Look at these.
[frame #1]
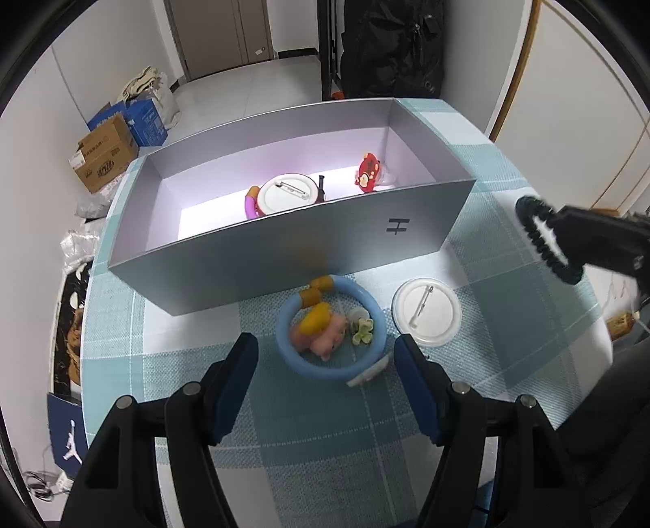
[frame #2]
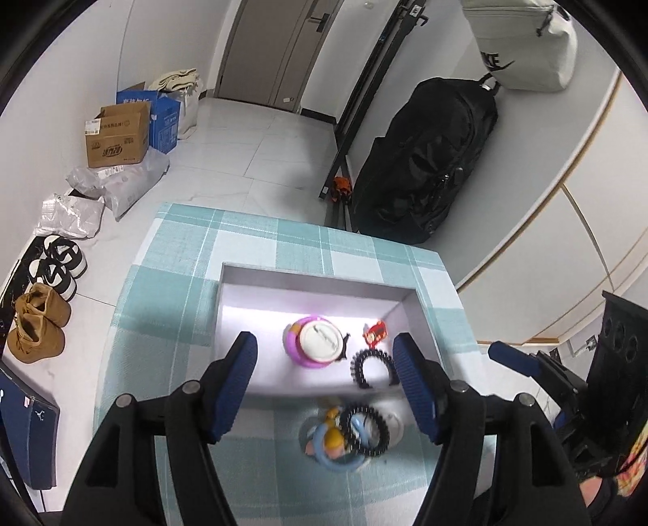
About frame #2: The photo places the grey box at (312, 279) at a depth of 8.1 in.
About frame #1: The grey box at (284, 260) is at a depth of 4.6 in.
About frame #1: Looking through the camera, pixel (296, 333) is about 4.4 in away.
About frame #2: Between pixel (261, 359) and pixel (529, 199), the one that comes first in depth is pixel (261, 359).
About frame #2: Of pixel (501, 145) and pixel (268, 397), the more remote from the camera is pixel (501, 145).
